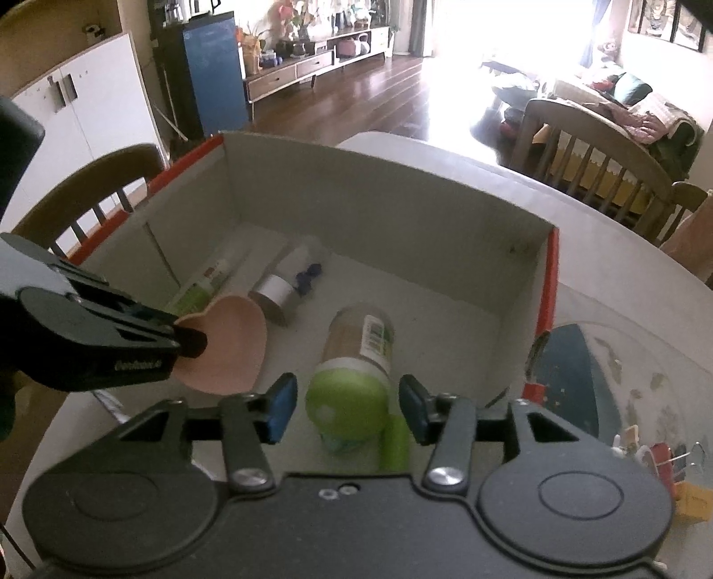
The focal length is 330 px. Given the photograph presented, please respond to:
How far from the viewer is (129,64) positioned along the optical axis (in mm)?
1043

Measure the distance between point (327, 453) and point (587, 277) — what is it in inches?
12.45

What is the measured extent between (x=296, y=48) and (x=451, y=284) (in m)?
2.897

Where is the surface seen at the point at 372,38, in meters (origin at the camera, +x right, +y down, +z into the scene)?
(0.255, -2.982, 2.811)

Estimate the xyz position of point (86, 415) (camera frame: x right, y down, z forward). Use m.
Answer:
(-0.227, 0.095, 0.208)

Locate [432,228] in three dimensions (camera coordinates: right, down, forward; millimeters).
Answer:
(60, -55, 231)

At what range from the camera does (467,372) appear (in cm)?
23.5

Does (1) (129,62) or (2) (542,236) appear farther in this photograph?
(1) (129,62)

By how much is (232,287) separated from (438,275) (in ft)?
0.581

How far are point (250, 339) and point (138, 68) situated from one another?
1823 millimetres

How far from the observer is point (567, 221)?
13.67 inches

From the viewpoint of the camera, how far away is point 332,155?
0.744 ft

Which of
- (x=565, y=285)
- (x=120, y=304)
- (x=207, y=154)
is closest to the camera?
(x=120, y=304)

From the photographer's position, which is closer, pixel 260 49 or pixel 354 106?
pixel 260 49

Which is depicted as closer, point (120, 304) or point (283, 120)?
point (120, 304)

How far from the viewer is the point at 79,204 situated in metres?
0.417

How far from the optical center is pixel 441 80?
9.316ft

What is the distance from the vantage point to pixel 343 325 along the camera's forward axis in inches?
7.99

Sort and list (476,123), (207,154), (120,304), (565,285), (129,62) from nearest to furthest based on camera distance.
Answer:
(120,304)
(207,154)
(565,285)
(129,62)
(476,123)

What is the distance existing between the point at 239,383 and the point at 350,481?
0.590 ft

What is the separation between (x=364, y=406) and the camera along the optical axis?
0.533ft

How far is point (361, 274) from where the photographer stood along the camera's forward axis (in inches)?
11.42

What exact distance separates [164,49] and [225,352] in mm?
2159
